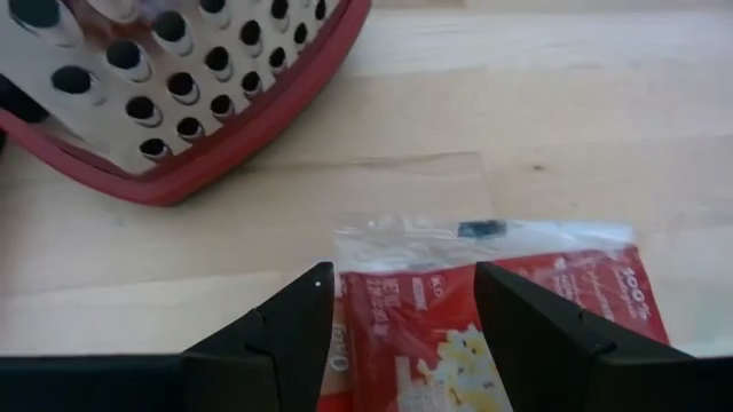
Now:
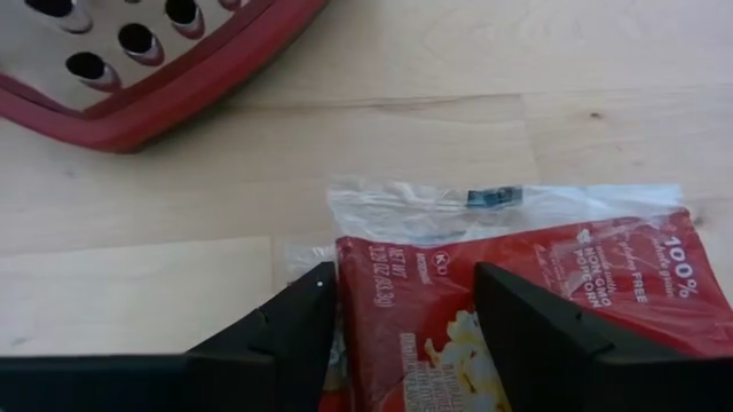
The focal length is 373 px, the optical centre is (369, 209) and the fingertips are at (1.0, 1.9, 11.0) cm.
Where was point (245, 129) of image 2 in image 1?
[259, 185]
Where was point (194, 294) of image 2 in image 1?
[216, 320]
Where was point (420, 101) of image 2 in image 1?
[398, 159]
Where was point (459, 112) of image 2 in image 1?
[430, 167]
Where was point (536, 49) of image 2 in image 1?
[490, 117]
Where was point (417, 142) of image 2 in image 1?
[396, 192]
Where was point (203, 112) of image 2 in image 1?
[226, 172]
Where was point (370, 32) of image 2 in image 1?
[358, 105]
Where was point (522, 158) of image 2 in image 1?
[482, 203]
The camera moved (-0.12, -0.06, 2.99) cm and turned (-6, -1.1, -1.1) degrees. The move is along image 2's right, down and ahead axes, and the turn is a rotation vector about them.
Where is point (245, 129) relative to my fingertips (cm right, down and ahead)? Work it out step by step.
Same point in image 1: (259, 185)
Lens distortion: small
Corrected for the turn = (259, 185) rotated by (6, 1.1, 1.1) degrees = (266, 144)
Disparity in x = 266 - 245 = 21 px
Pixels from centre = 266 - 369 = -103 px
Depth = (focal length · move right - pixels from centre · move ahead) / disparity = (373 · (-0.12) - (-103) · 2.99) / 21 = (-44.76 - (-307.97)) / 21 = 263.21 / 21 = 12.5 cm
Right of the camera = (x - centre x) · depth / focal length = (245 - 369) · 12.5 / 373 = -4.2 cm
Down from the camera = (y - centre y) · depth / focal length = (129 - 209) · 12.5 / 373 = -2.7 cm
Offset = (right, down, depth) - fingertips = (-4.2, -2.7, 12.5) - (1.0, 1.9, 11.0) = (-5.2, -4.6, 1.5) cm
Would the fingertips close on that exact spot? no
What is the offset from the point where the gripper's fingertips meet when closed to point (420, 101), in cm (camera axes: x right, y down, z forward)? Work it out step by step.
Same point in image 1: (398, 159)
Lens distortion: small
Corrected for the turn = (398, 159) rotated by (6, 1.1, 1.1) degrees = (407, 119)
Disparity in y = 119 - 101 = 18 px
Pixels from centre = 119 - 209 = -90 px
Depth = (focal length · move down - pixels from centre · move ahead) / disparity = (373 · (-0.06) - (-90) · 2.99) / 18 = (-22.38 - (-269.1)) / 18 = 246.72 / 18 = 13.7 cm
Right of the camera = (x - centre x) · depth / focal length = (420 - 369) · 13.7 / 373 = 1.9 cm
Down from the camera = (y - centre y) · depth / focal length = (101 - 209) · 13.7 / 373 = -4.0 cm
Offset = (right, down, depth) - fingertips = (1.9, -4.0, 13.7) - (1.0, 1.9, 11.0) = (0.9, -5.9, 2.7) cm
Would the fingertips close on that exact spot? no
